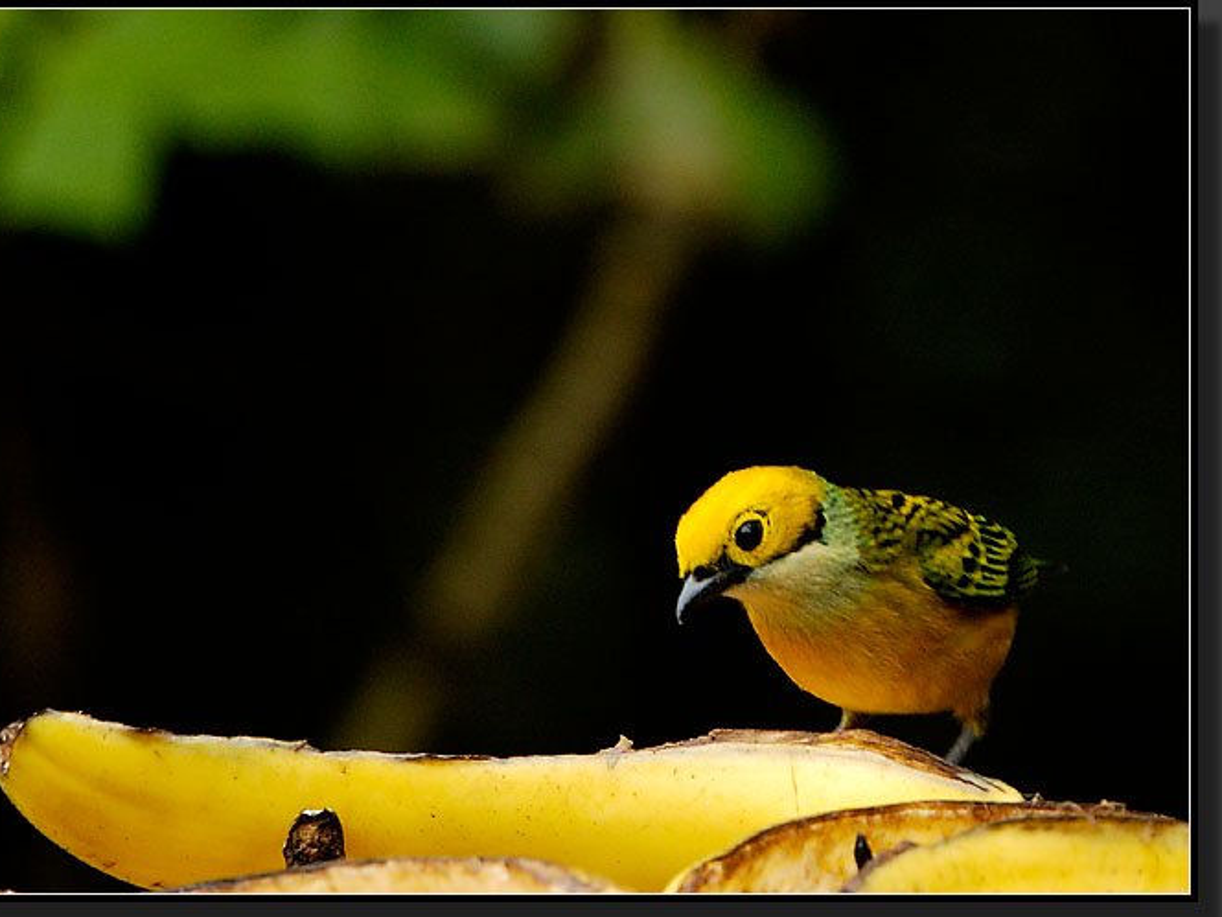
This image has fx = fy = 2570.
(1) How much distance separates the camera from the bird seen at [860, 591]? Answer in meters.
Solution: 0.564 meters.
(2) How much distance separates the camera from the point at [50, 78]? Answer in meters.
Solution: 0.648 meters.
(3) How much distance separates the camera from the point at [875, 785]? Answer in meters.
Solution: 0.429 meters.
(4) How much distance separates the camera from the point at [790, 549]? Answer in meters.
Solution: 0.547 meters.
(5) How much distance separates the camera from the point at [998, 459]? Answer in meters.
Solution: 0.613 meters.
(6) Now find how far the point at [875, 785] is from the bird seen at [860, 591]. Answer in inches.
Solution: 5.4 inches.
